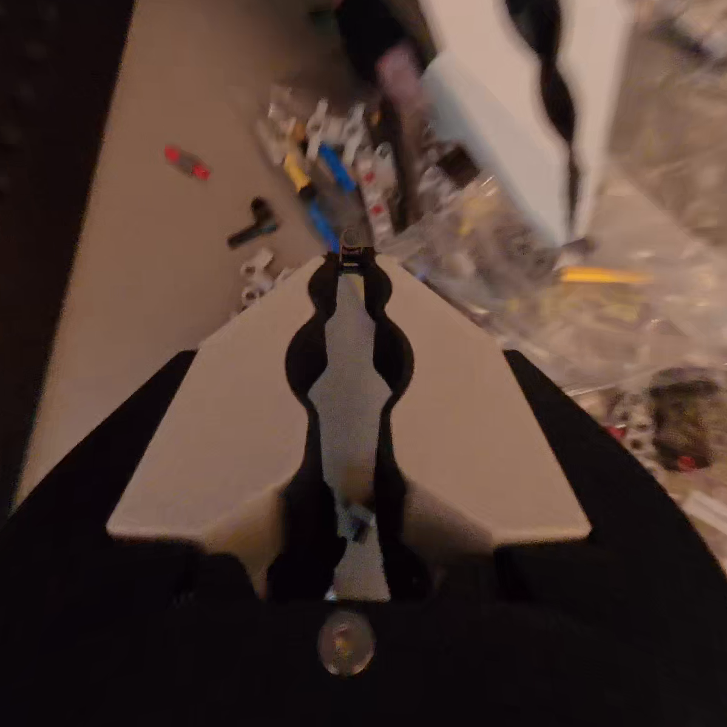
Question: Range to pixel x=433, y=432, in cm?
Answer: 8.0 cm, roughly.

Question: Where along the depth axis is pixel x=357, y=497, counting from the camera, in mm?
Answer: Looks like 202 mm.

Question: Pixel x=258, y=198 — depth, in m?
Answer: The depth is 0.211 m.

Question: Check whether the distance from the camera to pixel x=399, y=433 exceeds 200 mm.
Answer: No.

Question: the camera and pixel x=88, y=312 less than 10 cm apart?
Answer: No.

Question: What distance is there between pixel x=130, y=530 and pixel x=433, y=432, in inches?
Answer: They're about 1.8 in apart.

